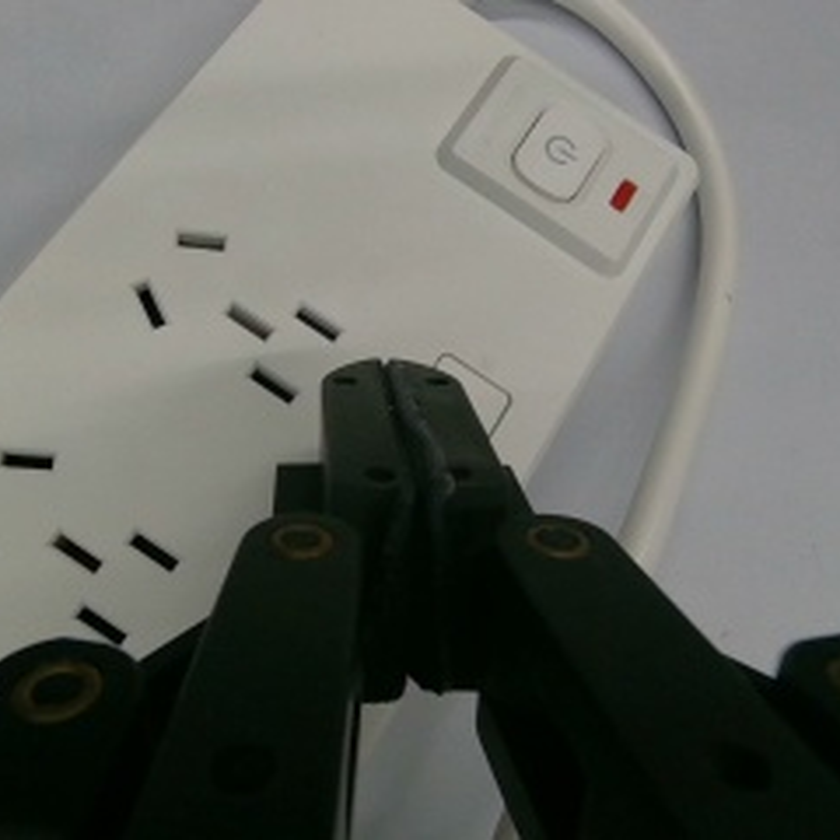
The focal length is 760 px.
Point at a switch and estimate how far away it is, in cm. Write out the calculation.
Position in the image: (558, 155)
Opposite edges: (531, 132), (589, 171)
Apparent size = sqrt((589 - 531)**2 + (171 - 132)**2) = 70 px
Physical size ~ 1.2 cm
Depth = focal length * physical size / apparent size = 760 * 1.2 / 70 = 13.0 cm
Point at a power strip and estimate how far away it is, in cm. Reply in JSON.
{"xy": [351, 211], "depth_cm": 12.9}
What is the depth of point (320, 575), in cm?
6.9
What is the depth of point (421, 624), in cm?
8.2
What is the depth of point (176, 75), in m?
0.158
